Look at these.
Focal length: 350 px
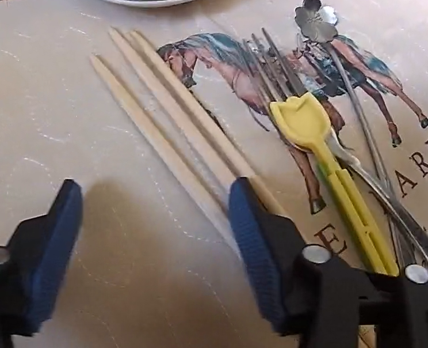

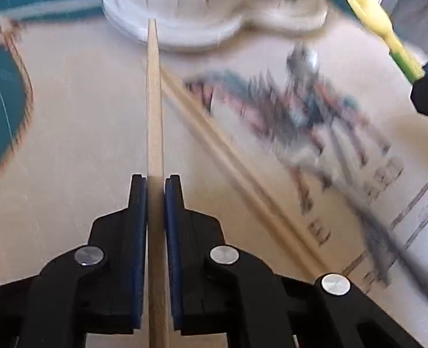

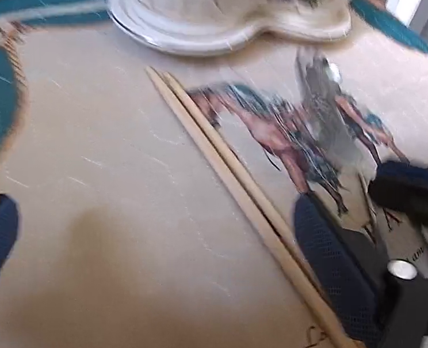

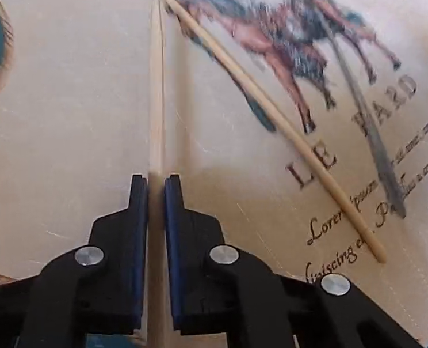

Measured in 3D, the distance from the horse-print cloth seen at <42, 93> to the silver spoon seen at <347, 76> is 6.5 inches.
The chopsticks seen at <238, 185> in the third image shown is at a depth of 6.8 inches.
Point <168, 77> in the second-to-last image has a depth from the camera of 7.9 inches.
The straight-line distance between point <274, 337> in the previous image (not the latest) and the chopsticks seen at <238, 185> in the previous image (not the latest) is 2.9 inches.
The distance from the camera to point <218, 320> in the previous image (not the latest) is 5.4 inches.
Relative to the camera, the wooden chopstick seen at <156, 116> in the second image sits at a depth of 5.7 inches.
